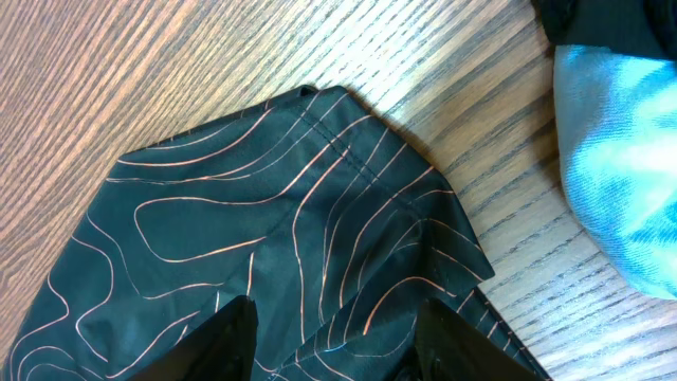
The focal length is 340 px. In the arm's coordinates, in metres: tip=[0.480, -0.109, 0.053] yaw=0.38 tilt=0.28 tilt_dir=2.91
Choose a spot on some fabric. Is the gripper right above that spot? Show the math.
Fabric: pixel (615, 88)
Spot straight below the gripper: (365, 239)
Gap right in the image ≈ 0.073 m
Gap up in the image ≈ 0.061 m
Image right, in the arm's axes = (cos(yaw), sin(yaw)) = (cos(0.38), sin(0.38)) = (0.929, 0.371)
Image up, in the arm's axes = (-sin(yaw), cos(yaw)) = (-0.371, 0.929)
Move = gap right × image right + gap up × image up = 0.073 × (0.929, 0.371) + 0.061 × (-0.371, 0.929) = (0.045, 0.084) m
New position = tip + move = (0.480, -0.109) + (0.045, 0.084) = (0.525, -0.025) m
Length of the move = √(0.045² + 0.084²) = 0.095 m
Lined up (within 0.02 m)? 0.095 ≥ 0.02, so no
